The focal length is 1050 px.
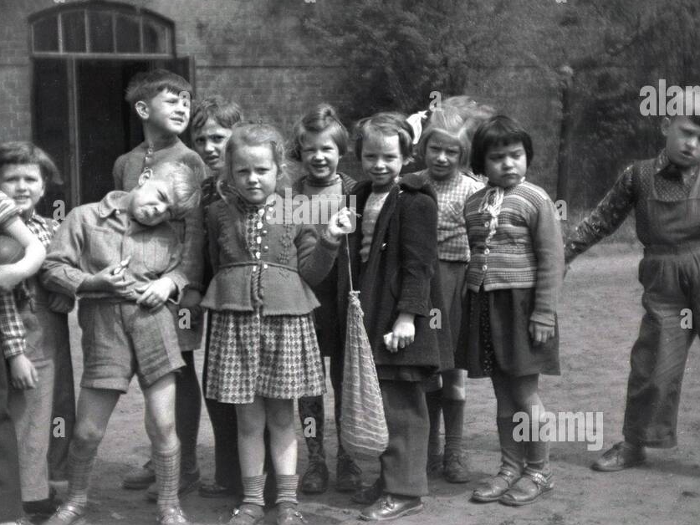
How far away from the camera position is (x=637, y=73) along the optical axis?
5308mm

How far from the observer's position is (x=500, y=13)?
16.1ft

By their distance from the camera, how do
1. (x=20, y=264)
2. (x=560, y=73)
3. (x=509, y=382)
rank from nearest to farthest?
(x=20, y=264) → (x=509, y=382) → (x=560, y=73)

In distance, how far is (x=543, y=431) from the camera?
393 centimetres

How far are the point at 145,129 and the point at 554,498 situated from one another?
80.7 inches

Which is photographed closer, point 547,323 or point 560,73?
point 547,323

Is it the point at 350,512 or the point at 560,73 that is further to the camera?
the point at 560,73

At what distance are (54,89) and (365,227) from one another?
153 centimetres

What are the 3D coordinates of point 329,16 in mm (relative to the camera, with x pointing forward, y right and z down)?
(4565, -88, -1077)

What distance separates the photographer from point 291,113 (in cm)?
449

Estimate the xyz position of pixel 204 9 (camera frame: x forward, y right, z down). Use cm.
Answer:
(446, -62, -109)

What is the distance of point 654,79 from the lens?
5.24 metres

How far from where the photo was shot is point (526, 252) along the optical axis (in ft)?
12.7

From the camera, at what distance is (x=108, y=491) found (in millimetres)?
4084

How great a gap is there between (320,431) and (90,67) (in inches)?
70.1

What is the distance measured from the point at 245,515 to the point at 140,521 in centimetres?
43

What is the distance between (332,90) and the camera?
179 inches

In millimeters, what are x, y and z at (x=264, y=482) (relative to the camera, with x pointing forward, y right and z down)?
(3783, -309, 796)

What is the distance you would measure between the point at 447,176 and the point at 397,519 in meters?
1.29

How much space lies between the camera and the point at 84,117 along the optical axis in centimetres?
426

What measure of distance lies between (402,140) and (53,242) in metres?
1.26

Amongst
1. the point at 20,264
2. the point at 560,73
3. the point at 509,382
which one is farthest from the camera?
the point at 560,73

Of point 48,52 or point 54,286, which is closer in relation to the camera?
point 54,286
